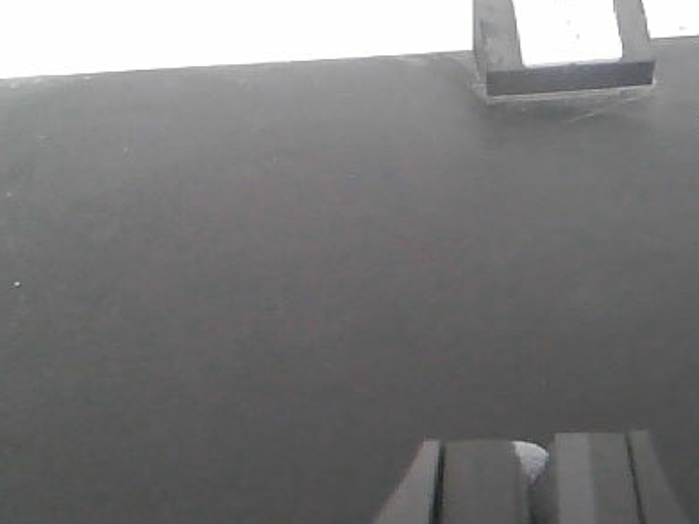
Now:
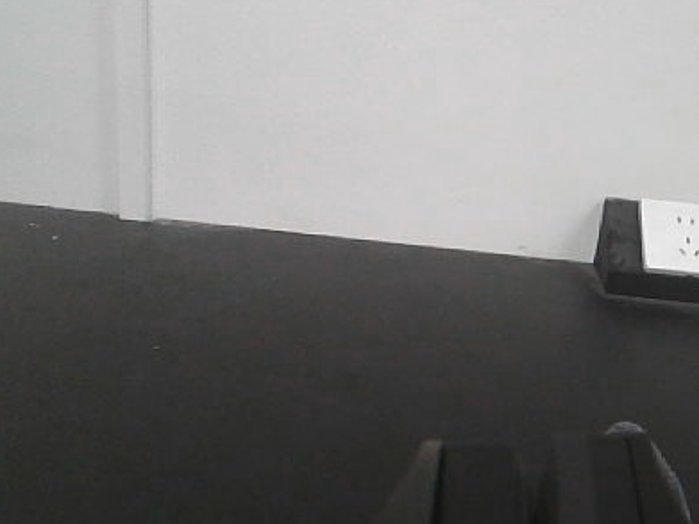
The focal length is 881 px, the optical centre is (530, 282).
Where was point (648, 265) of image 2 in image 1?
[528, 61]
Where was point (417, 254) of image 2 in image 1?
[278, 79]
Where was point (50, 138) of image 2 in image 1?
out of view
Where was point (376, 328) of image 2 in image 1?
[247, 203]
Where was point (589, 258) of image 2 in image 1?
[464, 47]
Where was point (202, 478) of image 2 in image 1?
[100, 453]
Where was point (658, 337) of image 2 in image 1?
[545, 150]
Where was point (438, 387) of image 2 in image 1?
[323, 274]
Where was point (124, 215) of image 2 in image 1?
out of view
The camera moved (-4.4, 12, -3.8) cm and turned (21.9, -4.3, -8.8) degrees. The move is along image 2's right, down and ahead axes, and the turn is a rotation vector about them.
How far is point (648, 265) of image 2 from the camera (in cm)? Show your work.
In image 1: (528, 61)
Lens distortion: small
Without the rotation = (528, 61) rotated by (-21.9, 4.3, 8.8) degrees = (602, 409)
Parallax in y = 409 - 265 = 144 px
Pixels from centre = 409 - 282 = 127 px
Depth = (focal length * move down - pixels from centre * move ahead) / parallax = (881 * 12 - 127 * (-3.8)) / 144 = (10572 - (-482.6)) / 144 = 11054.6 / 144 = 76.8 cm
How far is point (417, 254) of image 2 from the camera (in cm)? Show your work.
In image 1: (278, 79)
Lens distortion: small
Without the rotation = (278, 79) rotated by (-21.9, 4.3, 8.8) degrees = (360, 390)
Parallax in y = 390 - 254 = 136 px
Pixels from centre = 390 - 282 = 108 px
Depth = (focal length * move down - pixels from centre * move ahead) / parallax = (881 * 12 - 108 * (-3.8)) / 136 = (10572 - (-410.4)) / 136 = 10982.4 / 136 = 80.8 cm
